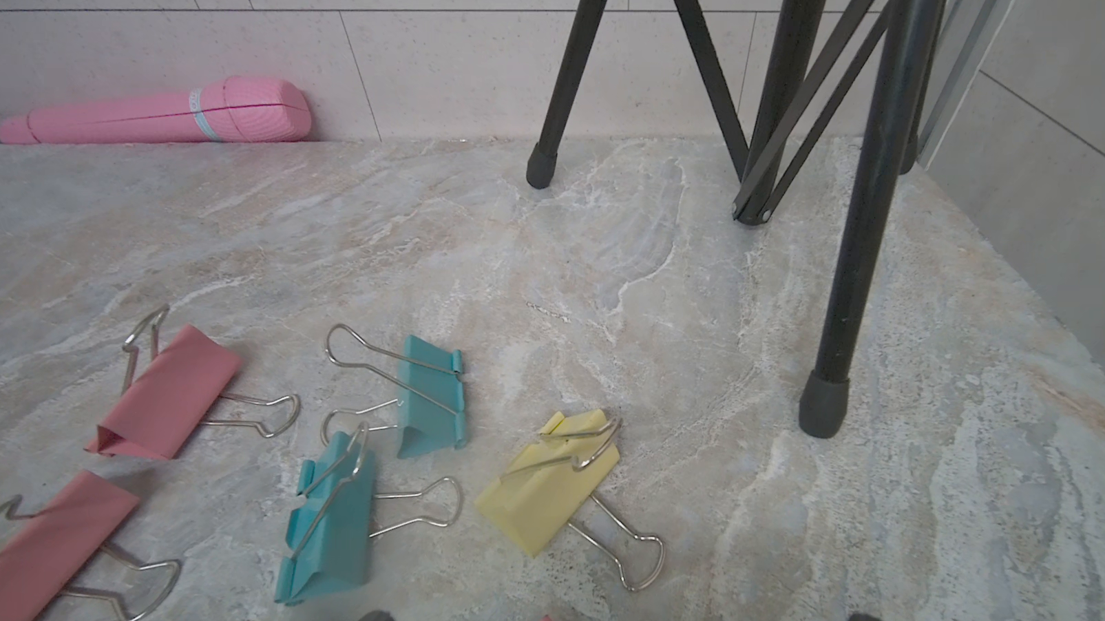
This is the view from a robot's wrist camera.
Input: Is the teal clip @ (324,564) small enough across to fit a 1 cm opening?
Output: No
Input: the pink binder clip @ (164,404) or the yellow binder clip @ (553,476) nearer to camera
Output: yellow binder clip
